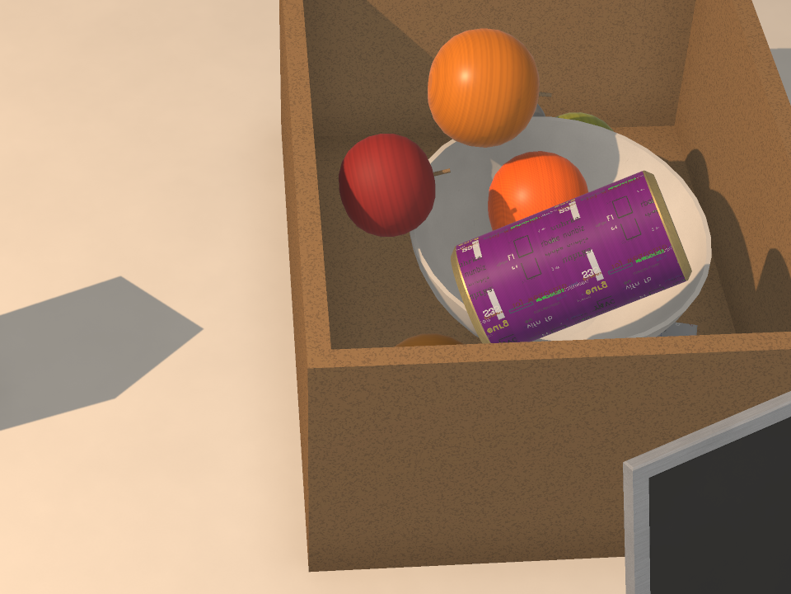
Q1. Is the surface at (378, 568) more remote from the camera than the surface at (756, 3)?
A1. No.

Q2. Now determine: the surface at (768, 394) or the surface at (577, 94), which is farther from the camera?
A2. The surface at (577, 94).

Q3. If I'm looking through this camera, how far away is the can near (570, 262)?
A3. Around 102.2 cm.

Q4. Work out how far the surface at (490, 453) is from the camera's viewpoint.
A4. Around 102.0 cm.

